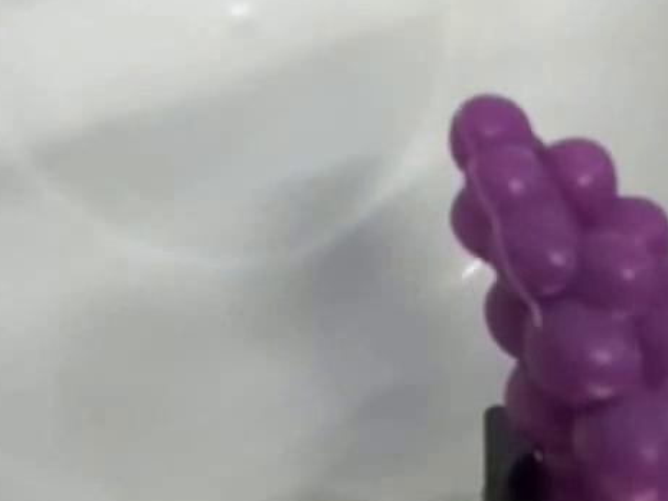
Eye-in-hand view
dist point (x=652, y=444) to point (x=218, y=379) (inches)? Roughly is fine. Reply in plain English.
distance from point (x=652, y=444) to point (x=218, y=379) is roughly 4 inches
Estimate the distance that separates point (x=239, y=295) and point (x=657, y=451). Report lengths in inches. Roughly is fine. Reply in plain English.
The 3D distance between point (x=239, y=295) and point (x=657, y=451) comes to 4 inches.
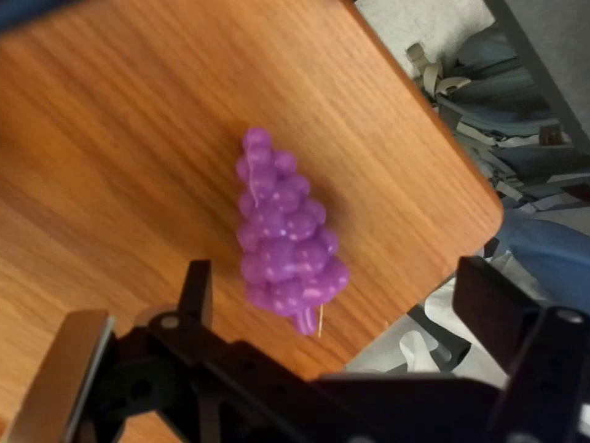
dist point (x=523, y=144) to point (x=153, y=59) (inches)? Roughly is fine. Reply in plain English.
distance from point (x=523, y=144) to point (x=153, y=59) is roughly 32 inches
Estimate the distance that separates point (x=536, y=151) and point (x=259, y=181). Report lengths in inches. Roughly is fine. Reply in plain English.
The 3D distance between point (x=536, y=151) and point (x=259, y=181) comes to 32 inches.
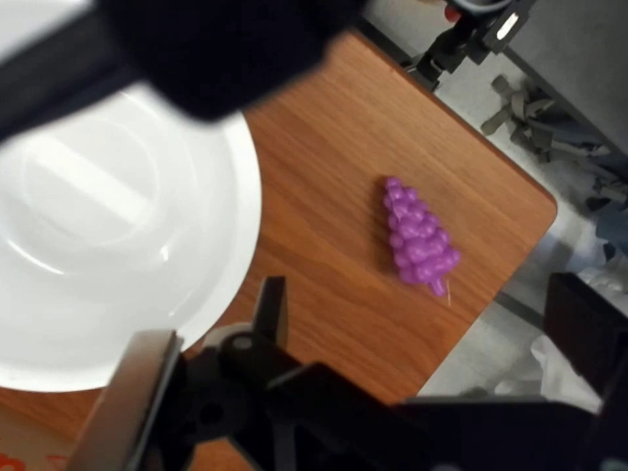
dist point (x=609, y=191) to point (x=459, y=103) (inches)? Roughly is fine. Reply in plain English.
distance from point (x=609, y=191) to point (x=459, y=103) is roughly 15 inches
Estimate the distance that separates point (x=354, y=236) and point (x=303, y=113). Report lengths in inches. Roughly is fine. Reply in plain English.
The 3D distance between point (x=354, y=236) and point (x=303, y=113) comes to 4 inches.
